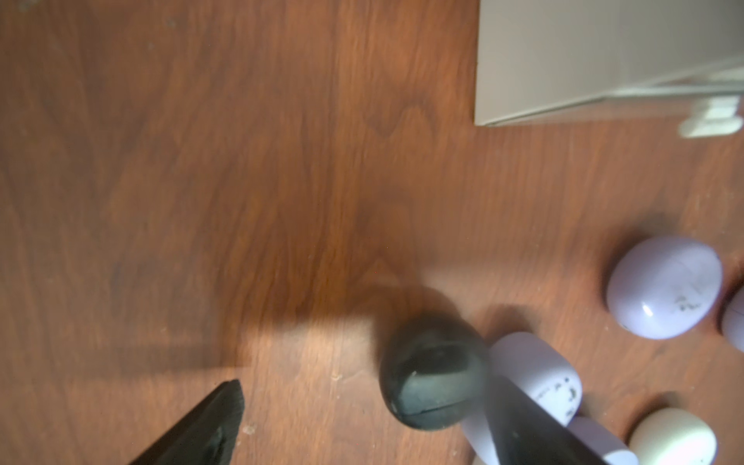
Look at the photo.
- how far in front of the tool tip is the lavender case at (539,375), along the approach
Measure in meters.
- 0.009 meters
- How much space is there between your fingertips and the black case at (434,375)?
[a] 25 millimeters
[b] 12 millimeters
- a
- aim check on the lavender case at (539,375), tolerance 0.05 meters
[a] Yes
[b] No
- b
